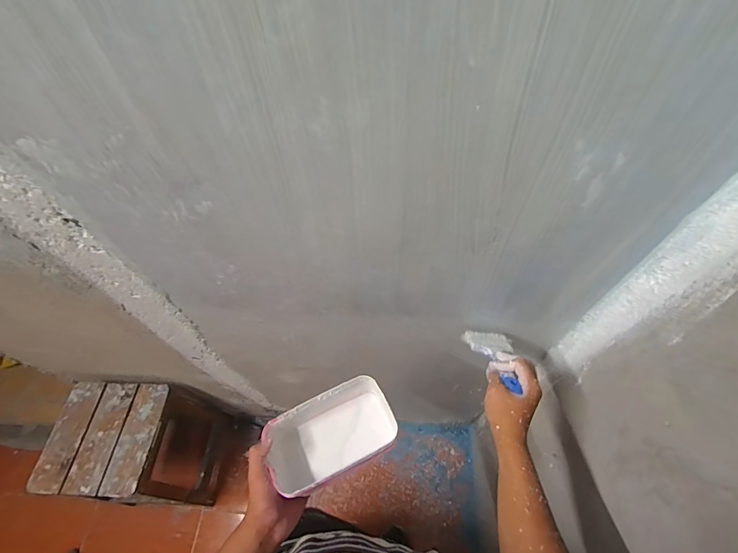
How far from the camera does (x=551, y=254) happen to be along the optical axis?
0.511 m

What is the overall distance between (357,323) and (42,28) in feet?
1.925

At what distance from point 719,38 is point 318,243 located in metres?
0.439

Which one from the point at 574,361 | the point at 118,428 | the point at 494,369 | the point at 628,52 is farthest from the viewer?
the point at 118,428

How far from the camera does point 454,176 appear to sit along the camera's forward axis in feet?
1.334

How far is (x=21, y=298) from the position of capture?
0.735m

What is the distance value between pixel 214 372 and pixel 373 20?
102.7 centimetres

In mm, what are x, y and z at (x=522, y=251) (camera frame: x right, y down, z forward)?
(211, -35, 510)

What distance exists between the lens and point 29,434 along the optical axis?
147.4 centimetres

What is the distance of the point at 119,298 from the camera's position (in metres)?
0.705

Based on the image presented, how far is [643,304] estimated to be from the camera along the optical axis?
0.515 metres

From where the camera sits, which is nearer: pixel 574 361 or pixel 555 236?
pixel 555 236

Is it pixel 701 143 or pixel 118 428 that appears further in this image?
pixel 118 428

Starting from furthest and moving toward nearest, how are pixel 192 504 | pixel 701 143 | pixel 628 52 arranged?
1. pixel 192 504
2. pixel 701 143
3. pixel 628 52

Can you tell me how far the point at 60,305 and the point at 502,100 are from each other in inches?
34.35

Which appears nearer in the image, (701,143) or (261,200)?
(701,143)

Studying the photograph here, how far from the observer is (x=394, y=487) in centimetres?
140.0

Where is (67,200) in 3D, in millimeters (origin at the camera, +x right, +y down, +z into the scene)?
(-391, -99, 481)

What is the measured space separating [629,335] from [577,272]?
119 millimetres

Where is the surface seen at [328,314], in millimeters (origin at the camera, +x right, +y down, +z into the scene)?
(-79, 75, 729)

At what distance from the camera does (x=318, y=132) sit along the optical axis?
0.369 metres

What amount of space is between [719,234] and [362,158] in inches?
15.43

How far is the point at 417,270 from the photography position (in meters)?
0.572
